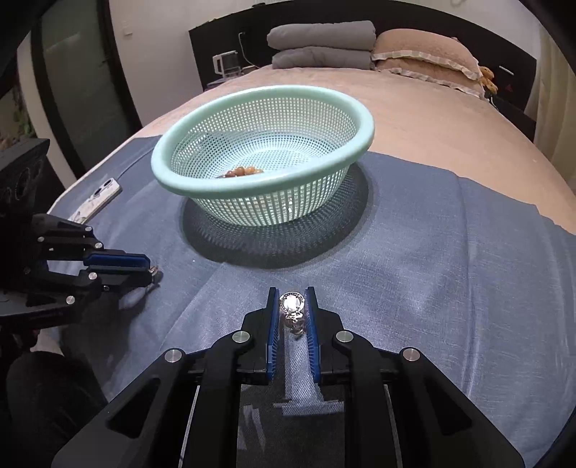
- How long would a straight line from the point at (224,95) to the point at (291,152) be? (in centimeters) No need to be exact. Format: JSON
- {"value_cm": 60}
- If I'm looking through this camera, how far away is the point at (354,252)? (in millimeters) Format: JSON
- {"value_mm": 165}
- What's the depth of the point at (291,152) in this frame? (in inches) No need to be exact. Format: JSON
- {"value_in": 10}
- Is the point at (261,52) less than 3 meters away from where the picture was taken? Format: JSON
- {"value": true}
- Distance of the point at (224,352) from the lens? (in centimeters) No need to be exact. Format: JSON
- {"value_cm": 7}
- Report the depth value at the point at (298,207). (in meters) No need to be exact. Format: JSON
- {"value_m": 0.16}
